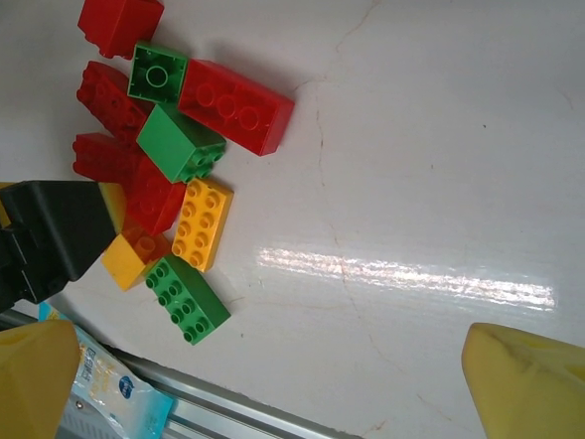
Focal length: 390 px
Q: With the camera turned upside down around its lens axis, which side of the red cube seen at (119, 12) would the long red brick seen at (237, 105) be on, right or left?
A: Left
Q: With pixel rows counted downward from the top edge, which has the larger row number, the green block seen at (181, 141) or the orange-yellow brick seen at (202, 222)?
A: The orange-yellow brick
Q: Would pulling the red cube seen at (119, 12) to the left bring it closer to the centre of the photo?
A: No
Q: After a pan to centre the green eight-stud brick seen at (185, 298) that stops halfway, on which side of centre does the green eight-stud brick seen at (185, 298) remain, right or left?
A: Left
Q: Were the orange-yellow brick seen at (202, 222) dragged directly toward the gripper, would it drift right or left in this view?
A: Right
